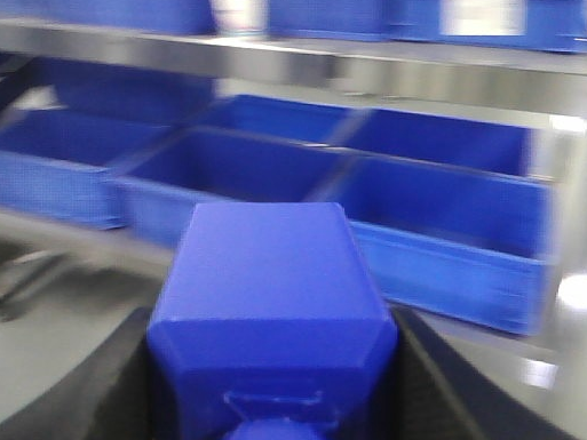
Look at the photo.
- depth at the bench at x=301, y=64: 3 ft
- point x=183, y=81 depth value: 5 ft
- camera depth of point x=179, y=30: 3 ft
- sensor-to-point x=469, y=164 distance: 5 ft
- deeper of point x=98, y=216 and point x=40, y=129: point x=40, y=129
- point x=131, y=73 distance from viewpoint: 5 ft
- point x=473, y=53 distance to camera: 3 ft
